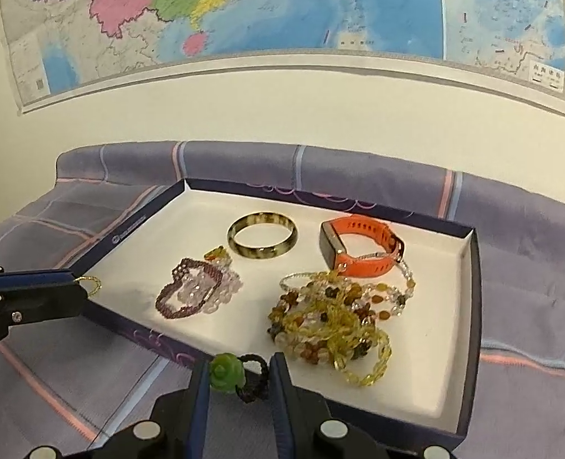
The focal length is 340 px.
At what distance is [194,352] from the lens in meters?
0.175

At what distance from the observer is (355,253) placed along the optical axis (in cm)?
28.0

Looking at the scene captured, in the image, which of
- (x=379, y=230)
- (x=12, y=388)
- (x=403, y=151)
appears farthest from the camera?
(x=403, y=151)

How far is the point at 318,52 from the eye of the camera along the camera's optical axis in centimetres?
32.3

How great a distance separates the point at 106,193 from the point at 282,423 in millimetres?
426

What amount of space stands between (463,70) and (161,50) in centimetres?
35.4

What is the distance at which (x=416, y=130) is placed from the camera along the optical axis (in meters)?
0.326

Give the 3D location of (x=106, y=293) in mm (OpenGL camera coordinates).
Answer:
(-148, -51, -257)

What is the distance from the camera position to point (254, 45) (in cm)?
34.3

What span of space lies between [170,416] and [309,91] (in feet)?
1.140

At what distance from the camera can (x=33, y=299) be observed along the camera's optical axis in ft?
0.412

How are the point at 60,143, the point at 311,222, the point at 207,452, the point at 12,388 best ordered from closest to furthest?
1. the point at 207,452
2. the point at 12,388
3. the point at 311,222
4. the point at 60,143

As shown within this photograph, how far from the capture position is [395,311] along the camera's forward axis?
222mm

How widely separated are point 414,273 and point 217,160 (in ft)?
0.896

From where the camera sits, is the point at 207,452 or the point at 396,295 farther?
the point at 396,295

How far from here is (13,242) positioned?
338 millimetres

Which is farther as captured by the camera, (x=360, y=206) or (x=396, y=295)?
(x=360, y=206)

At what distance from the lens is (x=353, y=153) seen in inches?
14.24

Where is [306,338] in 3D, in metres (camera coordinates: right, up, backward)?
(0.016, -0.066, -0.201)

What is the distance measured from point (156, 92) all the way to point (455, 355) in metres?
0.458

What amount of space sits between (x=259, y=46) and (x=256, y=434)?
0.364 m

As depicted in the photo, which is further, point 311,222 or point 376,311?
point 311,222

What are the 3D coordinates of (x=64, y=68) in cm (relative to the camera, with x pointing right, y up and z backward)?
(-36.1, 30.2, -45.9)
